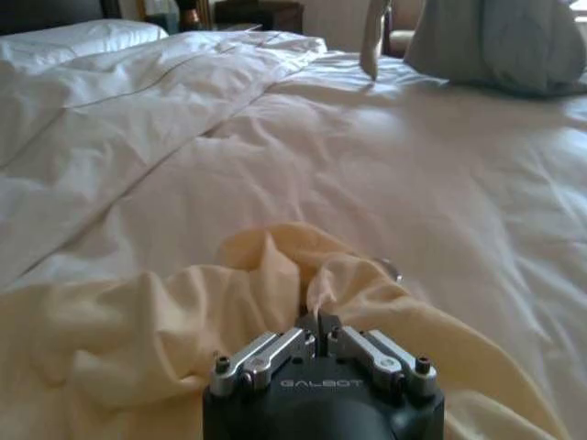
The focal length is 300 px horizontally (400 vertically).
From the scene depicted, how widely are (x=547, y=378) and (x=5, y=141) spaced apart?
76.4 centimetres

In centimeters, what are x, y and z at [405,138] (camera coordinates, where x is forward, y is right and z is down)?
(60.0, 21.7, -13.2)

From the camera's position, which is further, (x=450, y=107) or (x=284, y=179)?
(x=450, y=107)

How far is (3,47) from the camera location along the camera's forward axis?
0.896 metres

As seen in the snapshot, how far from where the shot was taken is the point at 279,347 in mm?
144

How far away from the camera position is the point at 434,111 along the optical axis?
72.6cm

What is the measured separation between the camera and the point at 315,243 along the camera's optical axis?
32.7cm

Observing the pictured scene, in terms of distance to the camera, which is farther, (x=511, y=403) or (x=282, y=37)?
(x=282, y=37)

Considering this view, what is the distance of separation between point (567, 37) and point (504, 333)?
77.8 centimetres

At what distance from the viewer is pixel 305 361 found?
142 mm

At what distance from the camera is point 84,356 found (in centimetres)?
23.4

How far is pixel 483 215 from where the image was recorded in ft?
1.358

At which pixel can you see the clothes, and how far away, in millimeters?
[183,330], 217 millimeters

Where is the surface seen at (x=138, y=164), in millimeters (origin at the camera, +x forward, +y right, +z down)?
(488, -264, -77)

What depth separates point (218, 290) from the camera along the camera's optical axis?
264 millimetres

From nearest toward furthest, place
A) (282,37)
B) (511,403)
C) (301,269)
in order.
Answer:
(511,403)
(301,269)
(282,37)

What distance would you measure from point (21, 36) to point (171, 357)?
1300 millimetres

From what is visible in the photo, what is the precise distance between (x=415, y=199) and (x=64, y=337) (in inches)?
17.07
